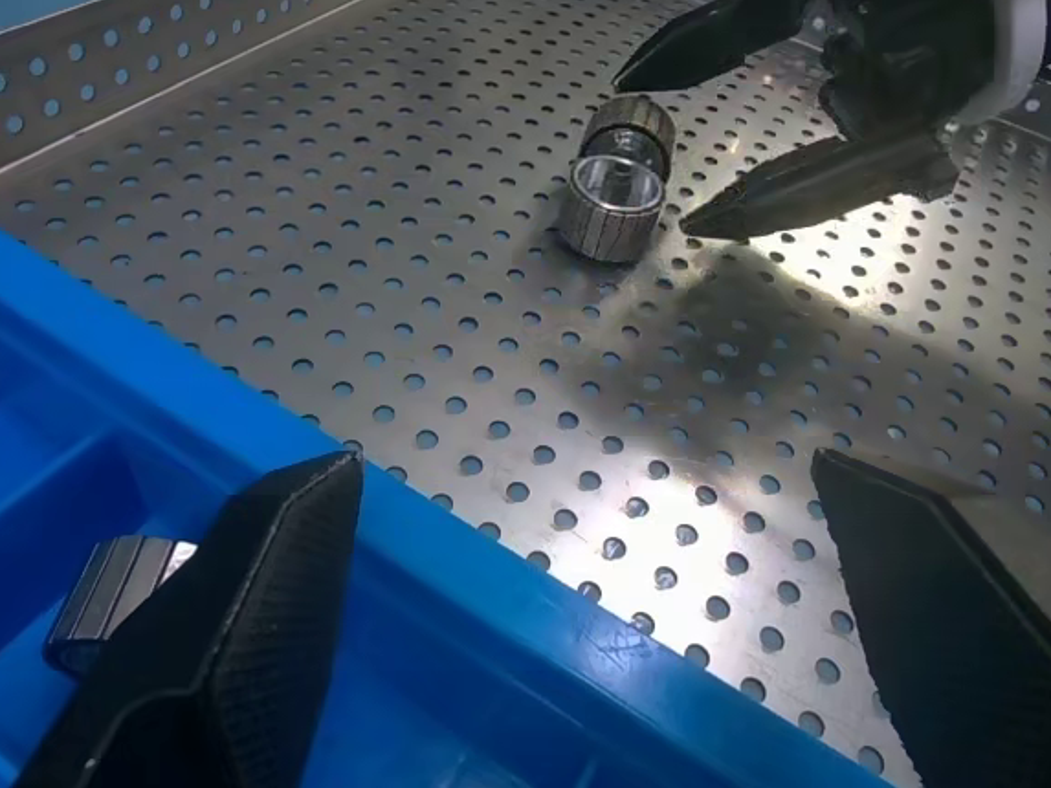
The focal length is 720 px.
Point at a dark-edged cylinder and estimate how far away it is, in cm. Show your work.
Location: (118, 589)
Edge pixels: (45, 659), (155, 538)
Size in pixels = √((155 − 45)² + (659 − 538)²) = 164 px
Actual size ≈ 2.7 cm
Depth = focal length × actual size ÷ size in pixels = 720 × 2.7 ÷ 164 = 11.9 cm
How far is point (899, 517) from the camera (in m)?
0.081
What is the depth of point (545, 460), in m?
0.203
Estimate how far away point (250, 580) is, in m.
0.068
